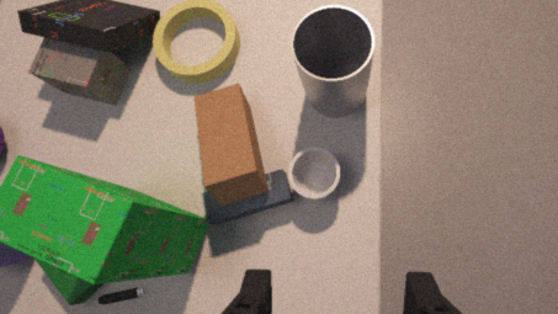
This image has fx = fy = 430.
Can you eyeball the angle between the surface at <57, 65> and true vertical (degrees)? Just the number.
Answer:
90
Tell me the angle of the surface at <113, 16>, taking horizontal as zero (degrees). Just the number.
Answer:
46
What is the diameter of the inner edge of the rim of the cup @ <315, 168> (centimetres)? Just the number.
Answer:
4
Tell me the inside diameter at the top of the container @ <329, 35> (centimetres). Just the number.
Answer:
7
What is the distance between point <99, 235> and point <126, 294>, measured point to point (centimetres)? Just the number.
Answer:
18
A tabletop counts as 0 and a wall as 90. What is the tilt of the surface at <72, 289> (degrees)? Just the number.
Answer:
0
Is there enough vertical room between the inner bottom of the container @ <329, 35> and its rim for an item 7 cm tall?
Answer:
yes
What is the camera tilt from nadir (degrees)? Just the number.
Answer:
16
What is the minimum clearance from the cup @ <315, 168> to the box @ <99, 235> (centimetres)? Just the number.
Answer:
10
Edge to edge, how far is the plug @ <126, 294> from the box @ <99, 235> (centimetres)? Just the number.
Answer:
3
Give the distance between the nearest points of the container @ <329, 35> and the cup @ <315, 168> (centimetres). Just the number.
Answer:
4
